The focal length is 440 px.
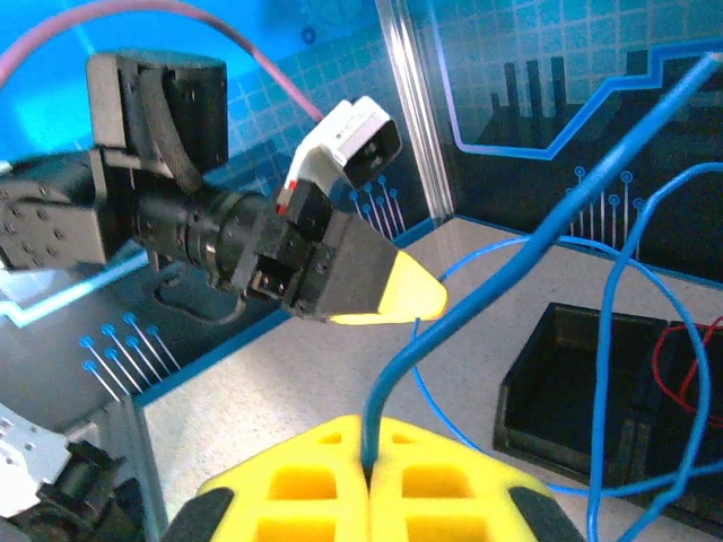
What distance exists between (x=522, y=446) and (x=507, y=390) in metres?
0.055

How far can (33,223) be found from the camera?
245 millimetres

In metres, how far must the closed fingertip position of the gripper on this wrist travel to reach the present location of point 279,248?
0.143

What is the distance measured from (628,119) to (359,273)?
54.0cm

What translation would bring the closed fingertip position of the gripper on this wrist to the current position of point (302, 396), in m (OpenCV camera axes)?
(-0.089, 0.140, 0.541)

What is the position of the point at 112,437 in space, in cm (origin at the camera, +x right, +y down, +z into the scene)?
(-39.0, 25.2, 68.1)

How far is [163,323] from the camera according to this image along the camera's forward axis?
2.514ft

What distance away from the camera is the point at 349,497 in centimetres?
6.2

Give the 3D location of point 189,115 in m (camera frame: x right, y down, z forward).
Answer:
(-0.093, -0.085, 0.234)

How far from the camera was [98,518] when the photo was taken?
425 mm

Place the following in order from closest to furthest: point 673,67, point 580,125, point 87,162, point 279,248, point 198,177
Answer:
point 279,248 → point 198,177 → point 87,162 → point 673,67 → point 580,125

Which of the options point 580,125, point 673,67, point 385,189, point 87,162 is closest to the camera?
point 87,162

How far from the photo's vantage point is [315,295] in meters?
0.243

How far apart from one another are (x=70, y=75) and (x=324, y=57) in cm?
39.4

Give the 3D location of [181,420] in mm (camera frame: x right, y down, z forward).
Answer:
(-277, 221, 670)

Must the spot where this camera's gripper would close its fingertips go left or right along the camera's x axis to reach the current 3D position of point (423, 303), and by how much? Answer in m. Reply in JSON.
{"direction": "right", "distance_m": 0.030}

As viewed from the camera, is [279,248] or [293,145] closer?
[279,248]

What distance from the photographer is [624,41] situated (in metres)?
0.541

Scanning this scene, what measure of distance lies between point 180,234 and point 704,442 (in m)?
0.484

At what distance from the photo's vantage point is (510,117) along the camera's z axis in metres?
0.743

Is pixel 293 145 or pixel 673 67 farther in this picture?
pixel 293 145

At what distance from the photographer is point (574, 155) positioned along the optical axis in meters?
0.678

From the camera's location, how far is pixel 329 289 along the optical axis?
237 millimetres

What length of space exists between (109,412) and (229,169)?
45.8 centimetres

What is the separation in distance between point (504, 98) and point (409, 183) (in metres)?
0.278

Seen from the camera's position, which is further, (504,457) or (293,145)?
(293,145)

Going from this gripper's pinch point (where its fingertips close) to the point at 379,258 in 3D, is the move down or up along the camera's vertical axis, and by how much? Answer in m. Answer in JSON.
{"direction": "up", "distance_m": 0.044}
